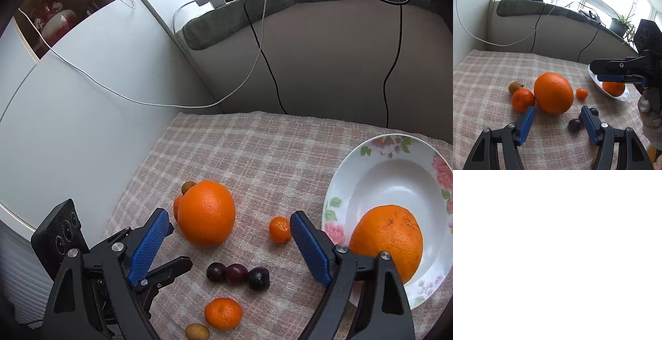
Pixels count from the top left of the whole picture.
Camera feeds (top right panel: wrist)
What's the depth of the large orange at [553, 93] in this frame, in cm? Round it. 13 cm
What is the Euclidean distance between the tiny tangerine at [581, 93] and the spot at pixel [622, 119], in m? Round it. 0.15 m
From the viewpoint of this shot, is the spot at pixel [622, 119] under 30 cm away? Yes
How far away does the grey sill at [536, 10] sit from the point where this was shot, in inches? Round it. 11 in
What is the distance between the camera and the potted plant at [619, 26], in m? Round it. 0.42 m
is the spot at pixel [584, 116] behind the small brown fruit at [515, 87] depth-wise No
